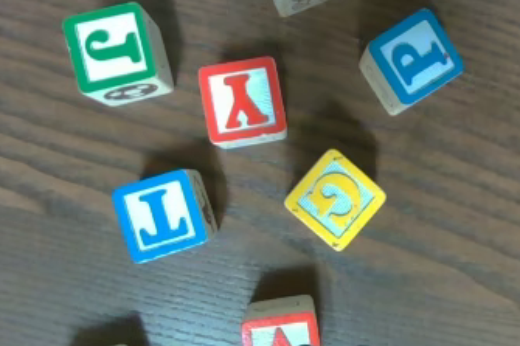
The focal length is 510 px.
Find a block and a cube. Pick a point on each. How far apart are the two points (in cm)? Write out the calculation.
Block: at (410, 61), depth ≈ 19.9 cm
Cube: at (334, 200), depth ≈ 19.8 cm
Offset in the image plane ≈ 6.3 cm
Depth offset = 19.9 - 19.8 = 0.1 cm
Total distance = √(offset in the image plane² + depth offset²) = √(6.3² + 0.1²) = 6.3 cm
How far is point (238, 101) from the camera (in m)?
0.20
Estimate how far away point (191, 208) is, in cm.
19.4
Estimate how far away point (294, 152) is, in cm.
22.7
